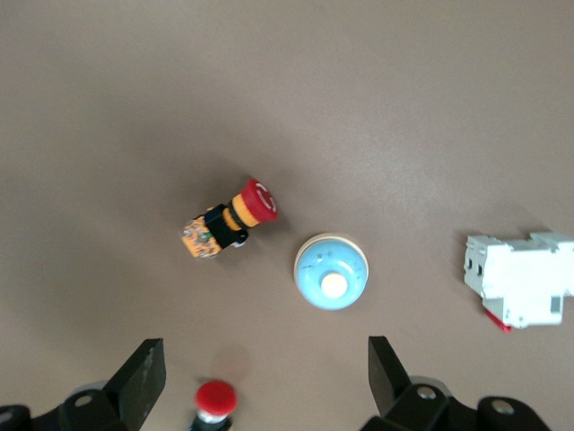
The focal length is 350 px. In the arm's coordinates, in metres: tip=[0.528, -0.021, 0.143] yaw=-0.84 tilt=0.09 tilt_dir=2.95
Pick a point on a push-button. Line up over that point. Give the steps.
Push-button: at (230, 223)
Going straight down, the gripper lands at: (286, 255)
Offset right in the picture ≈ -0.044 m
Offset up in the picture ≈ 0.035 m
Picture right, in the arm's axes = (cos(yaw), sin(yaw)) = (cos(-0.84), sin(-0.84)) = (0.667, -0.745)
Picture up, in the arm's axes = (-sin(yaw), cos(yaw)) = (0.745, 0.667)
Move = offset right × picture right + offset up × picture up = -0.044 × (0.667, -0.745) + 0.035 × (0.745, 0.667) = (-0.003, 0.056) m
New position = tip + move = (0.528, -0.021) + (-0.003, 0.056) = (0.525, 0.035) m
Length of the move = √((-0.003)² + 0.056²) = 0.056 m
Already lined up (within 0.02 m)? 0.056 ≥ 0.02, so no
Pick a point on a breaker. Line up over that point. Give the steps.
Breaker: at (520, 290)
Going straight down, the gripper lands at: (286, 255)
Offset right in the picture ≈ 0.185 m
Offset up in the picture ≈ -0.018 m
Picture right, in the arm's axes = (cos(yaw), sin(yaw)) = (cos(-0.84), sin(-0.84)) = (0.667, -0.745)
Picture up, in the arm's axes = (-sin(yaw), cos(yaw)) = (0.745, 0.667)
Move = offset right × picture right + offset up × picture up = 0.185 × (0.667, -0.745) + (-0.018) × (0.745, 0.667) = (0.110, -0.150) m
New position = tip + move = (0.528, -0.021) + (0.110, -0.150) = (0.638, -0.171) m
Length of the move = √(0.110² + (-0.150)²) = 0.186 m
Already lined up (within 0.02 m)? 0.186 ≥ 0.02, so no
